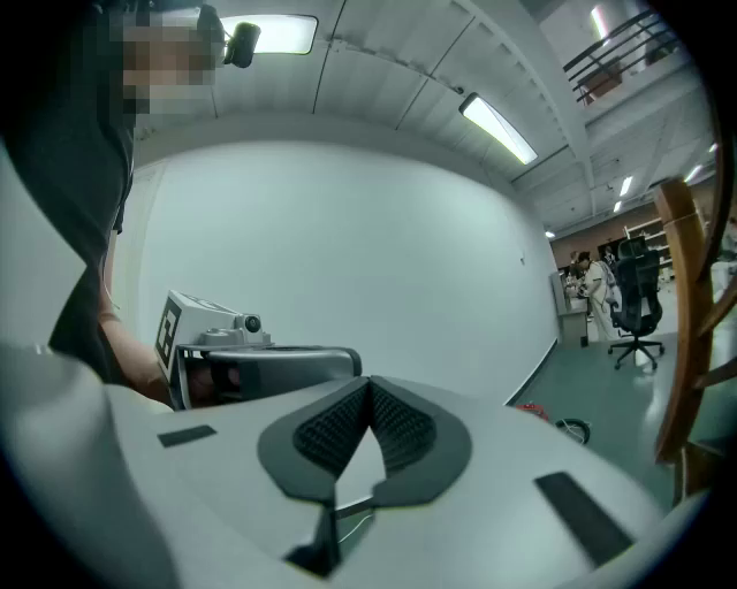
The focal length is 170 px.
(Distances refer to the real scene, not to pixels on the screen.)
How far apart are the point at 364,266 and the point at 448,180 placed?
4.075 ft

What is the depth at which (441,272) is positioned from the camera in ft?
3.445

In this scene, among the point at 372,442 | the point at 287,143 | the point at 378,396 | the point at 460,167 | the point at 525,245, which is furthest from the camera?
the point at 525,245

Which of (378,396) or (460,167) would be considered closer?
(378,396)

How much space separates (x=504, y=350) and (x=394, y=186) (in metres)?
1.528

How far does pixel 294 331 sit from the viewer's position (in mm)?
698

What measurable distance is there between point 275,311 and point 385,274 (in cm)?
56.2

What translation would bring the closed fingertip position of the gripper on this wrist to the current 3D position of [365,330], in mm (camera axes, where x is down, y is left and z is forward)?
(133, 10, 706)

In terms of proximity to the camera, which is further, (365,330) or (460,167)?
(460,167)

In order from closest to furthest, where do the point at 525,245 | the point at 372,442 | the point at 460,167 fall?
the point at 372,442, the point at 460,167, the point at 525,245

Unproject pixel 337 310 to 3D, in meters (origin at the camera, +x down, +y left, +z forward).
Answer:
(0.083, 0.143, 0.784)

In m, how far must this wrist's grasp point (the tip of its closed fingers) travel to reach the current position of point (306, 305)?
0.687

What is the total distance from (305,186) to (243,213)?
35.9cm

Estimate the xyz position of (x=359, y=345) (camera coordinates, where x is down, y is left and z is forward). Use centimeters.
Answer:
(25.3, 4.3, 78.8)

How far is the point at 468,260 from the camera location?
1173 millimetres

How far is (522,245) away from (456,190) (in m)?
1.188

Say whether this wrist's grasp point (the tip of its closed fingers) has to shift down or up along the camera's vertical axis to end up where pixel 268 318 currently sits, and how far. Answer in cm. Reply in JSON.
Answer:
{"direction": "down", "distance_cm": 5.9}

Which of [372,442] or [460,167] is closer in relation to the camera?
[372,442]

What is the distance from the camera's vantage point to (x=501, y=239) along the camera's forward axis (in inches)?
57.36

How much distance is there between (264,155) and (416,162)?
44.73 inches

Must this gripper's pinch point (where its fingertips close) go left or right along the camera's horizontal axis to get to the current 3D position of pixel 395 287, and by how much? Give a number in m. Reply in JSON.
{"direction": "right", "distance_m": 0.149}

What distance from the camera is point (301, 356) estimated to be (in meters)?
0.096

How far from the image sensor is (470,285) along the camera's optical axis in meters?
1.130

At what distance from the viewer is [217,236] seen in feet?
2.088

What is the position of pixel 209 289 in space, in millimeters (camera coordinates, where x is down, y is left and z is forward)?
(-12, 701, 595)

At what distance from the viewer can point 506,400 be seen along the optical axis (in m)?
1.085

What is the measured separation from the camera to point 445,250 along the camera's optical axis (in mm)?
1102
